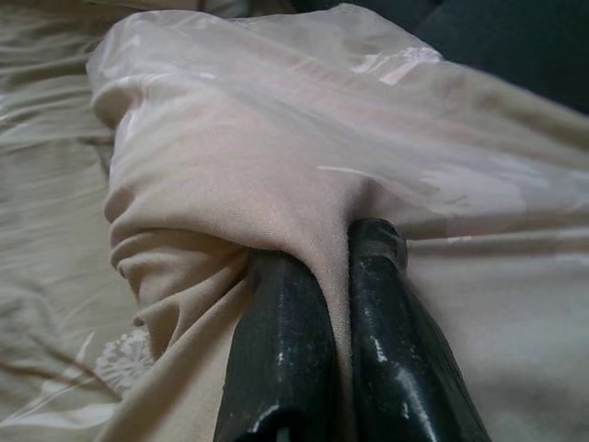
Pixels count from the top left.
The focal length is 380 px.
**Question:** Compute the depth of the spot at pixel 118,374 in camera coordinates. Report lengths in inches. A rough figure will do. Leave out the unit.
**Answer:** 11

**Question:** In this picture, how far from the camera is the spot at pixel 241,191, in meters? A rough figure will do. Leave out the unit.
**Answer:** 0.09

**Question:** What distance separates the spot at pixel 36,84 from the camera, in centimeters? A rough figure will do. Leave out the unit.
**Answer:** 45

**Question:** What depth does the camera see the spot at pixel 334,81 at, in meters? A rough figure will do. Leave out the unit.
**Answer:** 0.32

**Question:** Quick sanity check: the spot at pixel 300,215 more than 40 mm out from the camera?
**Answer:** Yes.

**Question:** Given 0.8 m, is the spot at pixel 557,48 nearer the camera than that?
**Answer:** Yes.

